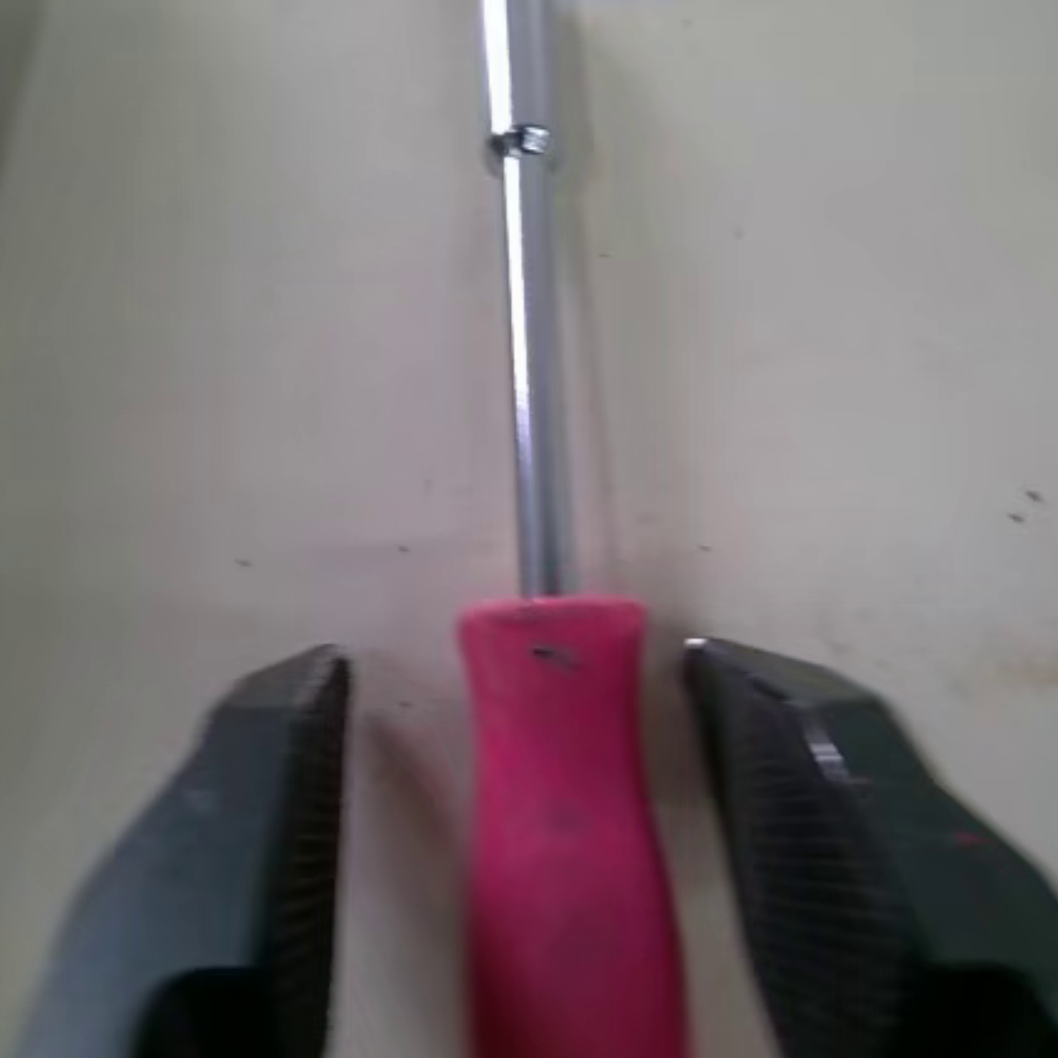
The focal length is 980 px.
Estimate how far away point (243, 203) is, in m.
0.129
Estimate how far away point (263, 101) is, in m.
0.133
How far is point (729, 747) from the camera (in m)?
0.094
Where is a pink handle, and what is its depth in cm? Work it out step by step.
Position in the image: (575, 974)
Edge pixels: (470, 900), (670, 896)
Size in the image = √((670 - 470)² + (900 - 896)²) = 200 px
Physical size ≈ 1.8 cm
Distance = focal length · physical size / size in the image = 980 · 1.8 / 200 = 8.8 cm
